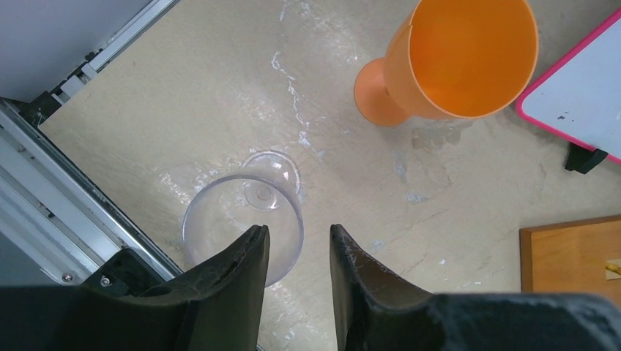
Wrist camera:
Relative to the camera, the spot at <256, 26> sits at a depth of thirty-three centimetres.
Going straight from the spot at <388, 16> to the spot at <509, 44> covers seventeen centimetres.
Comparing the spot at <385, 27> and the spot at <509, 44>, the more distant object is the spot at <385, 27>.
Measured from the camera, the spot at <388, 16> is thirty-four centimetres away.
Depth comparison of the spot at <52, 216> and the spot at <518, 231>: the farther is the spot at <518, 231>.
